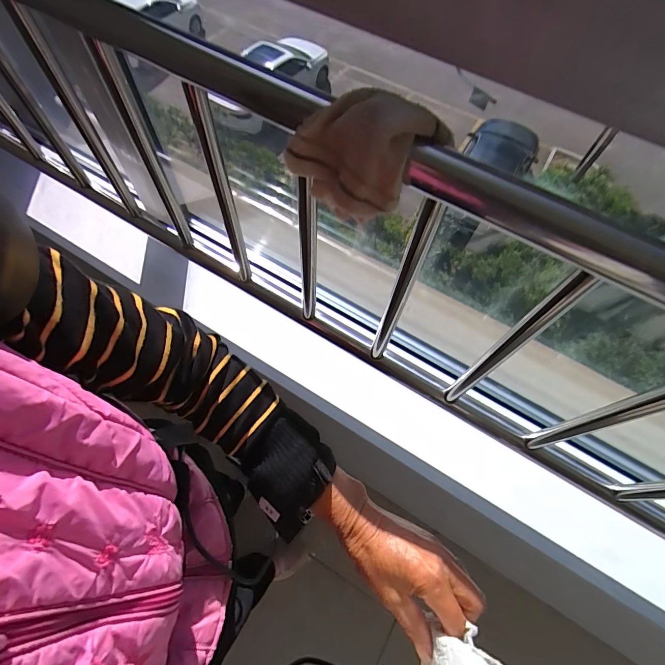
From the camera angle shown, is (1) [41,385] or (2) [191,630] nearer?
(1) [41,385]

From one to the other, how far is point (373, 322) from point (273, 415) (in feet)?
1.387

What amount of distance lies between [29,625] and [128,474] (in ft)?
0.262

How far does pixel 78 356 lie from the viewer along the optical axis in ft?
0.768

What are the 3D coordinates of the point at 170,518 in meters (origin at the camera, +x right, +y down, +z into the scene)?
(-0.110, 0.127, 0.257)

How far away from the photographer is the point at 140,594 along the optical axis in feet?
0.721

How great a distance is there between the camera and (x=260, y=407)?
13.05 inches

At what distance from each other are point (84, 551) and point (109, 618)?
43mm

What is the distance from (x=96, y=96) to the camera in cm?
62.5

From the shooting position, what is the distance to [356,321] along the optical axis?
0.727 m

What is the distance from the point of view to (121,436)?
225mm

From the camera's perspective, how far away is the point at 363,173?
281mm

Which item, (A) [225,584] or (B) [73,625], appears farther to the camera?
(A) [225,584]

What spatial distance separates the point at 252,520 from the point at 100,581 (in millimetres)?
1092

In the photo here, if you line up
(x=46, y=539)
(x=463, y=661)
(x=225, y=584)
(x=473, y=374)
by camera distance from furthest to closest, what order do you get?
(x=473, y=374), (x=225, y=584), (x=463, y=661), (x=46, y=539)

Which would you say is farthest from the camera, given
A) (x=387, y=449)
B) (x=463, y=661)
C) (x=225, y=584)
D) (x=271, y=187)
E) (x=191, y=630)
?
(x=271, y=187)

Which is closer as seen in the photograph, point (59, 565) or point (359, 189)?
point (59, 565)

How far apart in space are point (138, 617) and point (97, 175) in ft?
2.970

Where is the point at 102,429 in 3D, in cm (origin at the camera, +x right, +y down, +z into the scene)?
(-13.0, 5.5, 21.5)

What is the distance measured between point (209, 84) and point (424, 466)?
0.604 m

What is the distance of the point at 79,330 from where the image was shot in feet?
0.758

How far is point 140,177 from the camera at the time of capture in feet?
2.478

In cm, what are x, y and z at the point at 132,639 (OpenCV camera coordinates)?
(-11.1, 17.0, 21.0)
